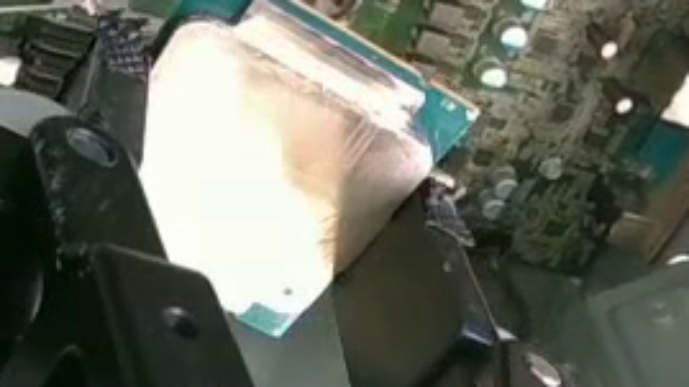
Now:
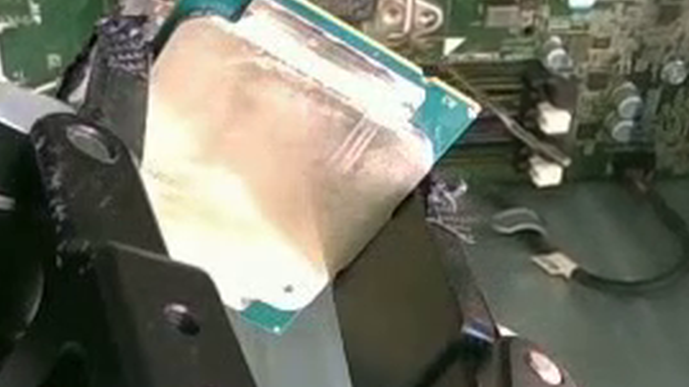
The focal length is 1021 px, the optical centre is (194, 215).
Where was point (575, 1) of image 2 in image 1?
[486, 78]
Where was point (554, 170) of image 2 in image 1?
hidden
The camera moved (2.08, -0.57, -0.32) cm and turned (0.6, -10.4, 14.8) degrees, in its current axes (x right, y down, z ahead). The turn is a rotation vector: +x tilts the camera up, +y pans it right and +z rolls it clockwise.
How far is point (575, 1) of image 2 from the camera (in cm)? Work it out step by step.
Same point in image 1: (486, 78)
Lens distortion: small
Without the rotation = (486, 78) rotated by (-0.6, 10.4, -14.8) degrees = (649, -20)
Parallax in x = 649 - 575 = 74 px
Pixels from centre = 649 - 194 = 455 px
Depth = (focal length * move right - pixels from centre * move ahead) / parallax = (1021 * 2.08 - 455 * (-0.32)) / 74 = (2123.68 - (-145.6)) / 74 = 2269.28 / 74 = 30.7 cm
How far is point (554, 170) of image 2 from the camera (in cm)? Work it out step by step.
Same point in image 1: hidden, so can't triangulate
Estimated depth ~ 32.9 cm
